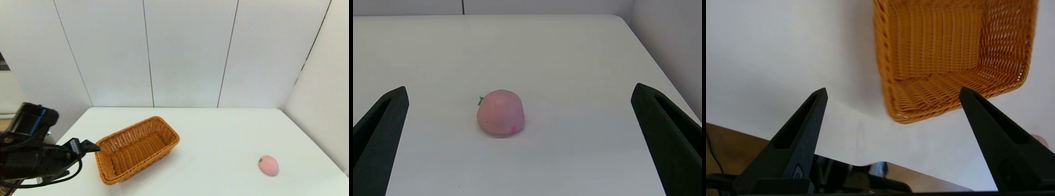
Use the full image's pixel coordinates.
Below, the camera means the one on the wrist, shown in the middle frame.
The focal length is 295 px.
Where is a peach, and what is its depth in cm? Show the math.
Pixel: (500, 112)
Endpoints: (476, 119), (523, 108)
Size in the image = sqrt((523 - 476)**2 + (119 - 108)**2) = 48 px
Real size ~ 5.8 cm
Depth = focal length * real size / size in the image = 295 * 5.8 / 48 = 35.6 cm
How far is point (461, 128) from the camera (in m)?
0.377
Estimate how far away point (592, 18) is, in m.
0.650
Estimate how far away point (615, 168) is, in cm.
32.2
